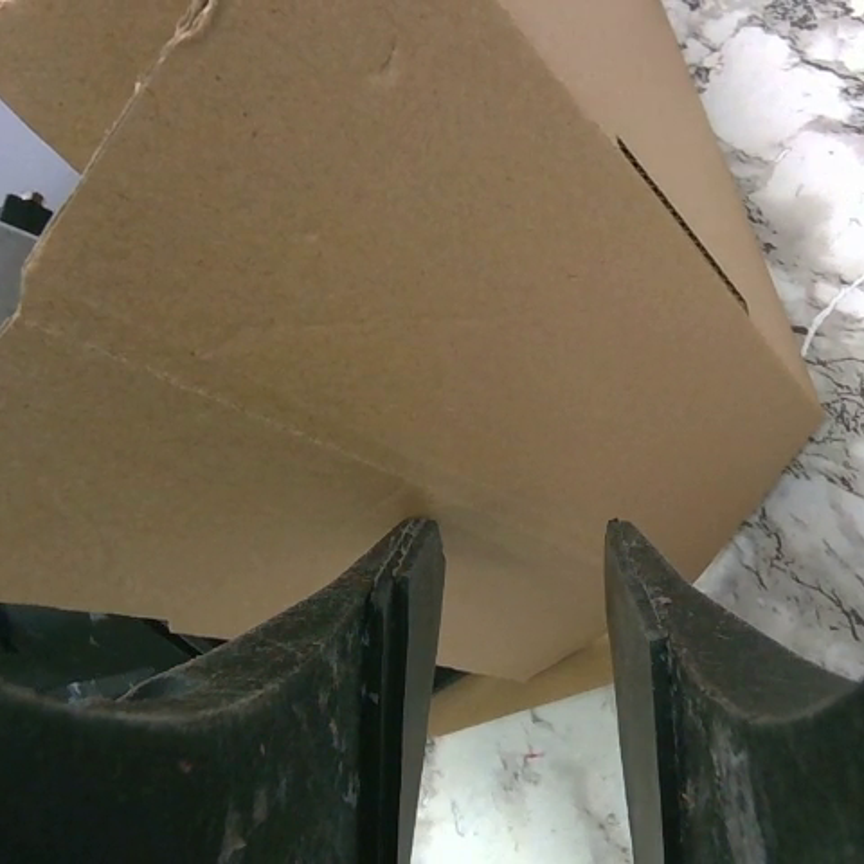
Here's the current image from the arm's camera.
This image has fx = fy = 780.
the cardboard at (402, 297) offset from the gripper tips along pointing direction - 13 mm.
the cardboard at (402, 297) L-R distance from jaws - Left by 17 mm.
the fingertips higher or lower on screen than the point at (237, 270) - Lower.
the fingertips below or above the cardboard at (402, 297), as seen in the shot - Below.
